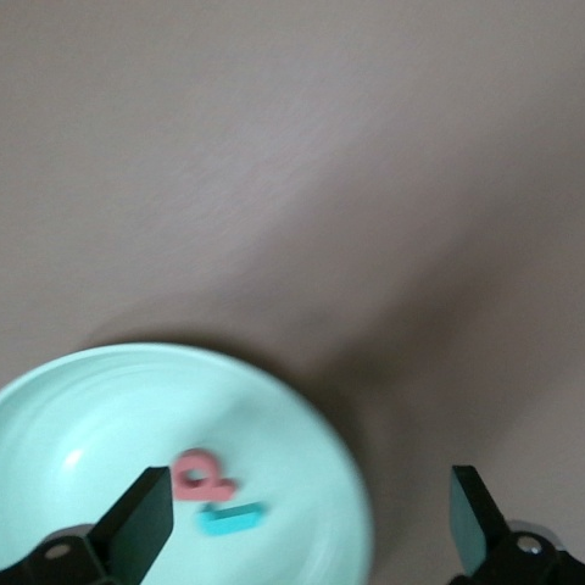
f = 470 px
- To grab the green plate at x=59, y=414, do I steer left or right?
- I'm going with left.
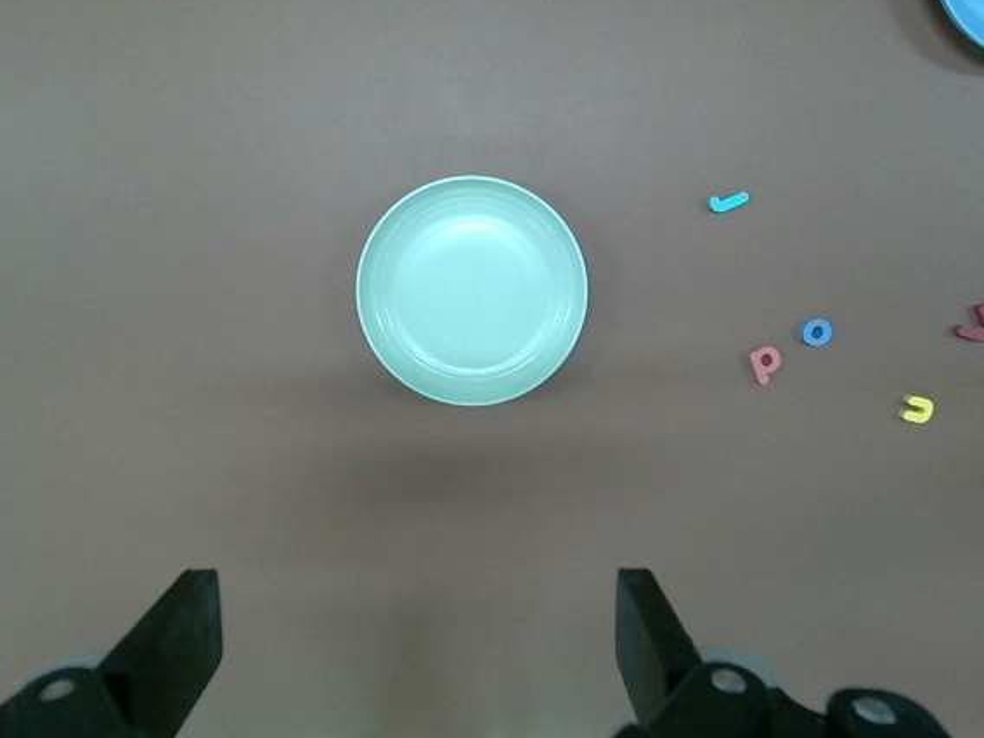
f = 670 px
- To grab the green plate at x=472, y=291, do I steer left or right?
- I'm going with right.
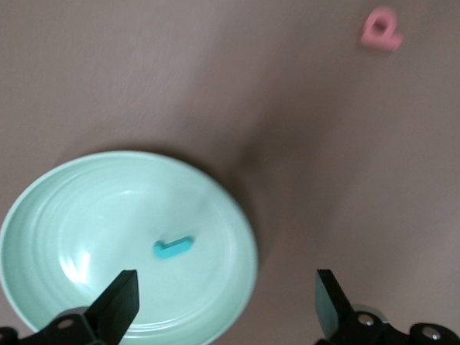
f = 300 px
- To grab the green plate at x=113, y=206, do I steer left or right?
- I'm going with left.
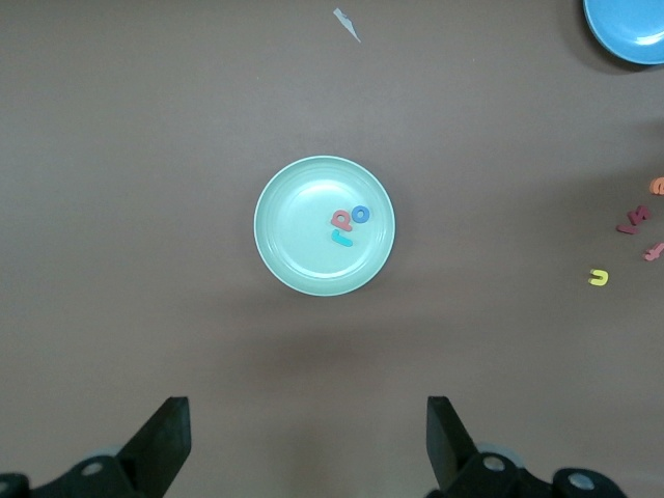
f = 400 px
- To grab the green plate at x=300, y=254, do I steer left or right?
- I'm going with left.
